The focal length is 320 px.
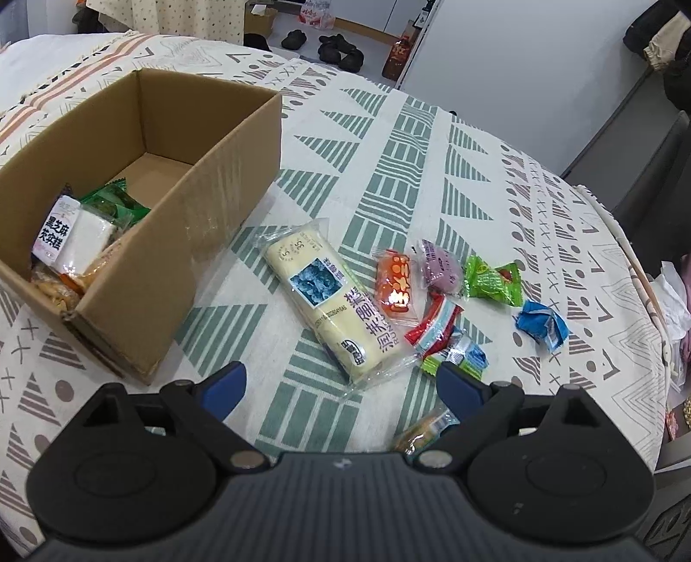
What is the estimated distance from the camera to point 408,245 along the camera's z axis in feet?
0.94

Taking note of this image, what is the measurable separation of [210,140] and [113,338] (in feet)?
0.64

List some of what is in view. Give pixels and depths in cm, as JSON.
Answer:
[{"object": "long cream cake pack", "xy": [324, 298], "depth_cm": 20.9}, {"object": "open cardboard box", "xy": [182, 225], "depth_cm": 13.8}]

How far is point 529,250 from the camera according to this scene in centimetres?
34.3

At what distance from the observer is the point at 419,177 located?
35.0 centimetres

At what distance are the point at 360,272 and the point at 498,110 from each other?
4.592 ft

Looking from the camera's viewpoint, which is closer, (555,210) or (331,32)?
(555,210)

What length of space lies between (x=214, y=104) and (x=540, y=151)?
1.58m

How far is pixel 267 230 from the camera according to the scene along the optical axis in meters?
0.25

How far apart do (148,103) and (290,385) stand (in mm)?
266

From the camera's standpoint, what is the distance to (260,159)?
0.20 m

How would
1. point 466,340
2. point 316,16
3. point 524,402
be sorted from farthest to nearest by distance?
point 316,16 > point 466,340 > point 524,402

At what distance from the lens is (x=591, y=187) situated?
3.450 feet

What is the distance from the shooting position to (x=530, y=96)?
1.05 m

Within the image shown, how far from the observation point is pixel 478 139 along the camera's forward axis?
1.470ft

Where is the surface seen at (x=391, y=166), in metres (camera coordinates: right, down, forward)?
(0.057, -0.139, 0.347)

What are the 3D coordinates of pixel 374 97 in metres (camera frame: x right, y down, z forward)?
(0.051, -0.293, 0.433)
